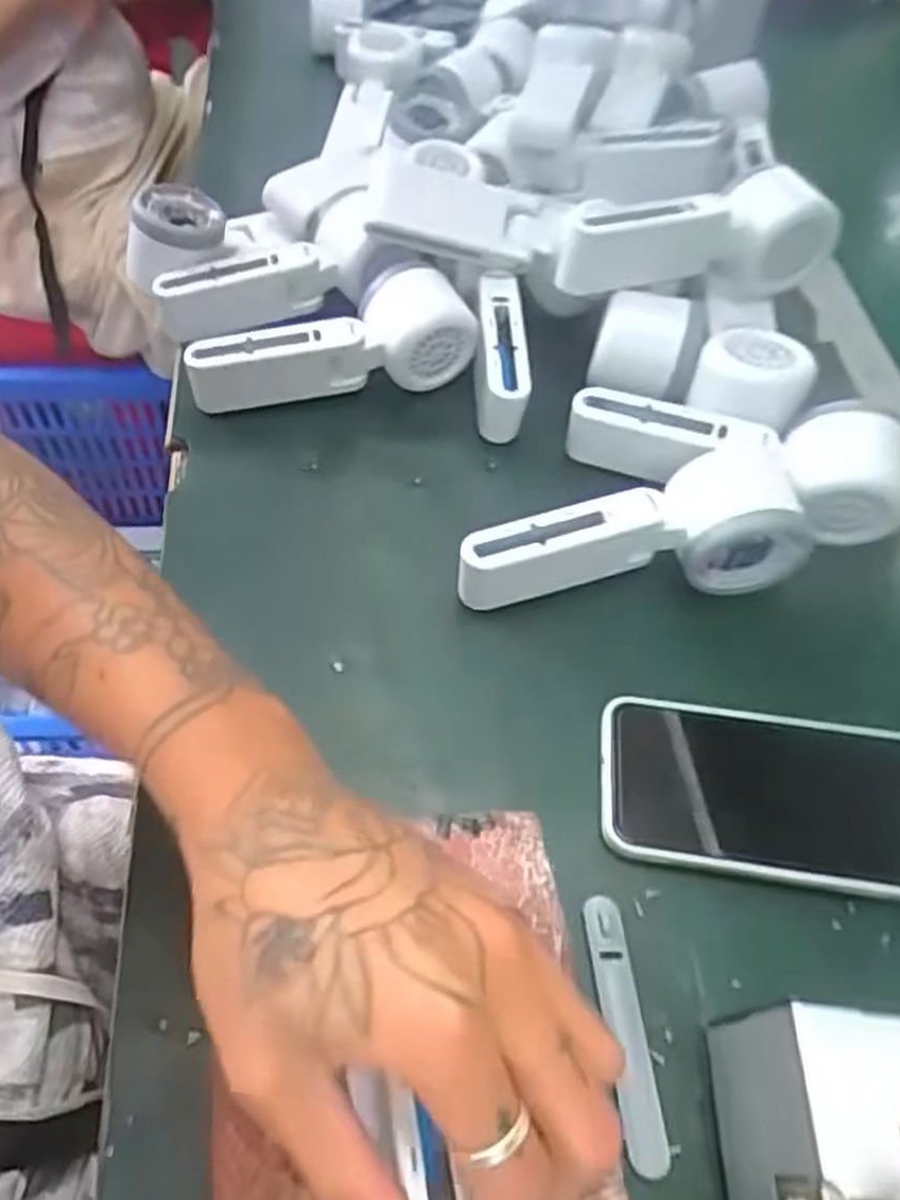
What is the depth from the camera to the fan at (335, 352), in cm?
48.7
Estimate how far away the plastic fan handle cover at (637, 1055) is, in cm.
32.1
